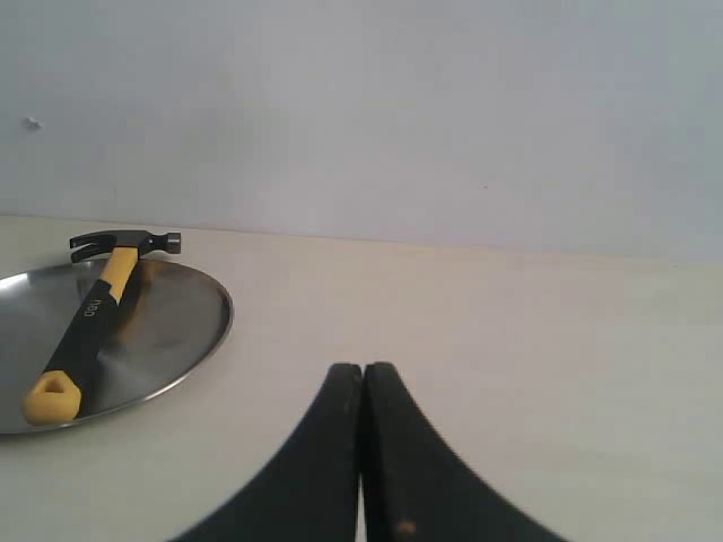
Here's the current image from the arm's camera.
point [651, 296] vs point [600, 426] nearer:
point [600, 426]
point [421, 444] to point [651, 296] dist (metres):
0.589
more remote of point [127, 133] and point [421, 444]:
point [127, 133]
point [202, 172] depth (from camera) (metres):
0.674
